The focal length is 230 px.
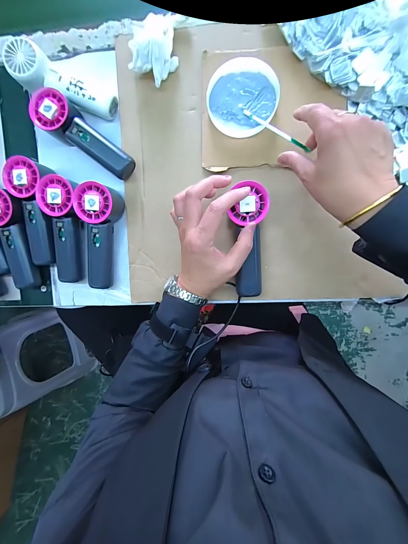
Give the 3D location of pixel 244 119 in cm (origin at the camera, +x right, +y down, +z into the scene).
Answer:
(6.0, -22.5, 34.6)

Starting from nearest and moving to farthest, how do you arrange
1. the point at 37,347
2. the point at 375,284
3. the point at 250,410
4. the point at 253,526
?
the point at 253,526
the point at 250,410
the point at 375,284
the point at 37,347

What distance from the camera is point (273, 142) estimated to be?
0.349 metres

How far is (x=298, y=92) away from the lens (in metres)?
0.341

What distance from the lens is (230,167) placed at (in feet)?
1.163

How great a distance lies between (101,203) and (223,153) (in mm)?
194

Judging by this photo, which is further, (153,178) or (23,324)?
(23,324)

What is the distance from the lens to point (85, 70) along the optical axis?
354 millimetres

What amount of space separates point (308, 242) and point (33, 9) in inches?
34.33

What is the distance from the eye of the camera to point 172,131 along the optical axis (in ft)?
1.201

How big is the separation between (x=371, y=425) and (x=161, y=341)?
0.237m

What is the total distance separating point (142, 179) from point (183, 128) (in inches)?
3.95

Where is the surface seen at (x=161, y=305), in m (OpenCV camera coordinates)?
(-0.063, 0.051, 0.349)

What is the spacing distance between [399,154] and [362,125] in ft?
0.502

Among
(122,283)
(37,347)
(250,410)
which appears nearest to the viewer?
(250,410)

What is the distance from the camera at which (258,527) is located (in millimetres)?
127

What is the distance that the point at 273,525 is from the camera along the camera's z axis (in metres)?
0.125

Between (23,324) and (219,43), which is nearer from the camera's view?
(219,43)

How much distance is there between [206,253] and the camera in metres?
0.284

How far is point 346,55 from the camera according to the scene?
306 millimetres

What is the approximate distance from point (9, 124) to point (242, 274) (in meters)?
0.459

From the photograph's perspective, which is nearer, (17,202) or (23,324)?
(17,202)

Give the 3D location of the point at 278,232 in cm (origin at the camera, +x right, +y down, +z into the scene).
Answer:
(11.3, -5.9, 35.3)
